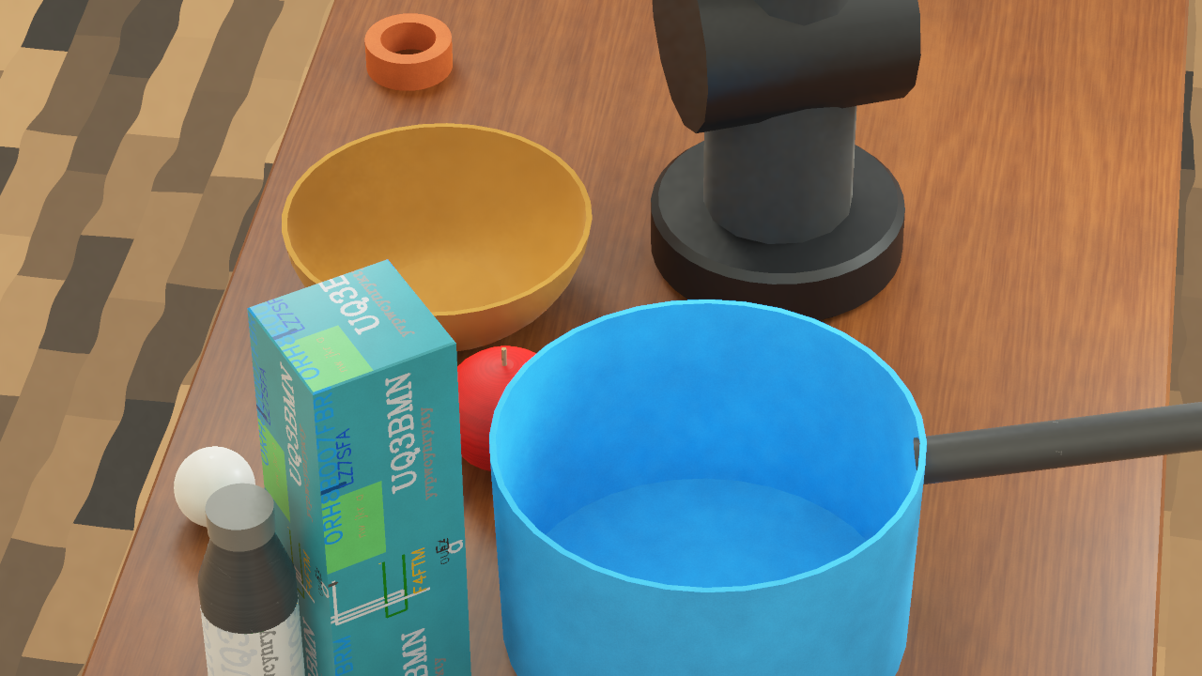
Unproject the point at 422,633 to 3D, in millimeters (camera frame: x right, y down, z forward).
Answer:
(-81, 134, 1583)

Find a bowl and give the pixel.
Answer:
(445, 222)

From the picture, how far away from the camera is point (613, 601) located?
1.53m

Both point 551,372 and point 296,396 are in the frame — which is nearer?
point 296,396

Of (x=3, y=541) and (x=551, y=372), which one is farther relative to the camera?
(x=3, y=541)

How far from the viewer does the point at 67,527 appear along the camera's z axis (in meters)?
2.99

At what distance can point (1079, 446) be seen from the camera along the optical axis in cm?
157.5

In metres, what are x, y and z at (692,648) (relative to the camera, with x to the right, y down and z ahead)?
(0.040, 0.137, 1.540)

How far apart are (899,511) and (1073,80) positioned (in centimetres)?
51.4

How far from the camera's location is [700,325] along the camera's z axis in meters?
1.67

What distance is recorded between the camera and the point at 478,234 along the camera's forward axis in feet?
6.16

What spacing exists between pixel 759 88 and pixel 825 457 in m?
0.19

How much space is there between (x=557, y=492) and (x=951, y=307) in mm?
267

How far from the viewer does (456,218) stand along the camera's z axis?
6.168ft

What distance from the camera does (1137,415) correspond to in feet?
5.17

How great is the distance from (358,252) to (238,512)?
0.36 meters

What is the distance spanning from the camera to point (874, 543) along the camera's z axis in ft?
5.05

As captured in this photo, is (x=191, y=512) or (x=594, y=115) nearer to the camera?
(x=191, y=512)
